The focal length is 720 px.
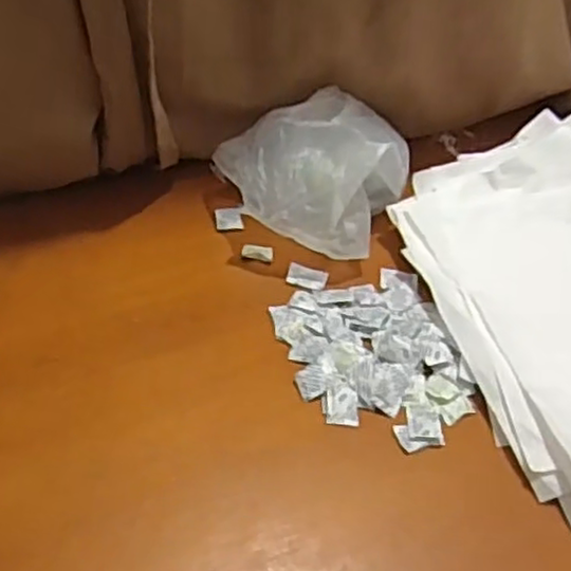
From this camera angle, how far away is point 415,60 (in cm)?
79.9

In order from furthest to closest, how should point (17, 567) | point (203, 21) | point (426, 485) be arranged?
point (203, 21), point (426, 485), point (17, 567)

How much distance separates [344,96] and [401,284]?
0.693 ft

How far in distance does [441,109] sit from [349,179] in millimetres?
216

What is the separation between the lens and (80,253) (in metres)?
0.787

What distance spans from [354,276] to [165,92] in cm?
27.1

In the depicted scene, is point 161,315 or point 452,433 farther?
point 161,315

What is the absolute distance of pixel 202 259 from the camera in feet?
2.577

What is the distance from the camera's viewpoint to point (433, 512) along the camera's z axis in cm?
61.5

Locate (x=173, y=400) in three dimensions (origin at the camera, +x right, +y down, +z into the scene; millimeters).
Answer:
(-106, 109, 675)

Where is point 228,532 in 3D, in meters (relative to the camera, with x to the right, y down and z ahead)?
(-0.046, 0.203, 0.582)

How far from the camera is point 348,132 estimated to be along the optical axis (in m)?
0.746

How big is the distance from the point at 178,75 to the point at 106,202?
187 mm

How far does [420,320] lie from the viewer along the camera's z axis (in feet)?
2.413

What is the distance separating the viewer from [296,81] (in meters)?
0.803

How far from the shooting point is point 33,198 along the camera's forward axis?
832 mm

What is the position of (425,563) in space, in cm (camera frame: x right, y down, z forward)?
(11.4, 22.6, 58.7)

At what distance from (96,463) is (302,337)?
0.229 meters

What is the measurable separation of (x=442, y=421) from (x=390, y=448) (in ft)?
0.188

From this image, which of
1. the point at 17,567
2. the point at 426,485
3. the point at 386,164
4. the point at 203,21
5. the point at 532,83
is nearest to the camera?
the point at 17,567

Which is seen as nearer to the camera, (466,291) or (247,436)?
(247,436)

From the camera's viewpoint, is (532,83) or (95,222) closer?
(95,222)

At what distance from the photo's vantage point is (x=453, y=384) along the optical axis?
0.693 meters
